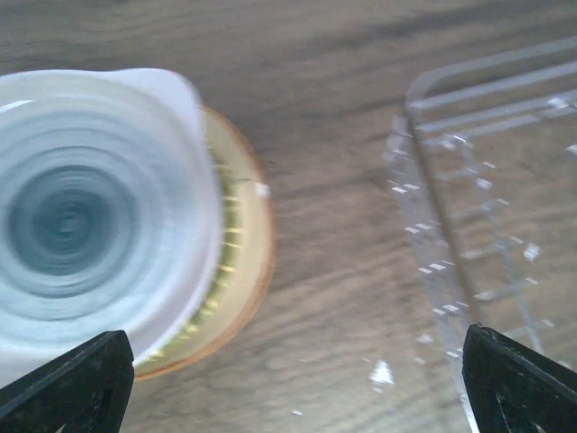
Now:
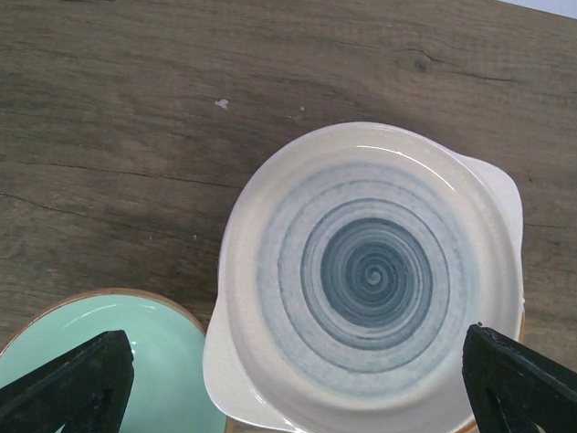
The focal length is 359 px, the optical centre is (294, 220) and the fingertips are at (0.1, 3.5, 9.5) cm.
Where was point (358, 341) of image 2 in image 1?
[68, 289]
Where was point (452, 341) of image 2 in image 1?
[176, 254]
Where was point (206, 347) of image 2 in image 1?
out of view
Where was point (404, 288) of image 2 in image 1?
[108, 222]
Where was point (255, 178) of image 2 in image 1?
out of view
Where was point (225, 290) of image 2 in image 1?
out of view
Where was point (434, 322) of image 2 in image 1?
[150, 243]
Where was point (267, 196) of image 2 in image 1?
out of view
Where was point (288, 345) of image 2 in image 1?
out of view
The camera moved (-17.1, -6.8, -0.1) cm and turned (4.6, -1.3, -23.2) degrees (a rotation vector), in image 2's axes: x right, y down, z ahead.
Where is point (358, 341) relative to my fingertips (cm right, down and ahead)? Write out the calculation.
Match in image 1: (68, 289)
Lens distortion: small
Without the rotation = (68, 289) rotated by (-4.6, 1.3, 23.2) degrees = (63, 224)
Disparity in x = 63 − 358 = -295 px
Pixels from centre = 63 − 294 = -231 px
Depth = (focal length × move right − pixels from centre × move ahead) / disparity = (359 × (-17.1) − (-231) × (-0.1)) / (-295) = (-6138.9 − 23.1) / (-295) = -6162 / (-295) = 20.9 cm
Right of the camera = (x − centre x) × depth / focal length = (358 − 294) × 20.9 / 359 = 3.7 cm
Down from the camera = (y − centre y) × depth / focal length = (341 − 220) × 20.9 / 359 = 7.0 cm
From the fingertips = (right, down, depth) − fingertips = (3.7, 7.0, 20.9) − (0.1, 3.5, 9.5) = (3.6, 3.5, 11.4) cm
Would the fingertips close on that exact spot? no
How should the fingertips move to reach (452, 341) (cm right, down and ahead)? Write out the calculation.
Match in image 1: (176, 254)
Lens distortion: small
Without the rotation = (176, 254) rotated by (-4.6, 1.3, 23.2) degrees = (175, 234)
Disparity in x = 175 − 452 = -277 px
Pixels from centre = 175 − 294 = -119 px
Depth = (focal length × move right − pixels from centre × move ahead) / disparity = (359 × (-17.1) − (-119) × (-0.1)) / (-277) = (-6138.9 − 11.9) / (-277) = -6150.8 / (-277) = 22.2 cm
Right of the camera = (x − centre x) × depth / focal length = (452 − 294) × 22.2 / 359 = 9.8 cm
Down from the camera = (y − centre y) × depth / focal length = (341 − 220) × 22.2 / 359 = 7.5 cm
From the fingertips = (right, down, depth) − fingertips = (9.8, 7.5, 22.2) − (0.1, 3.5, 9.5) = (9.7, 4.0, 12.7) cm
Would the fingertips close on that exact spot? no
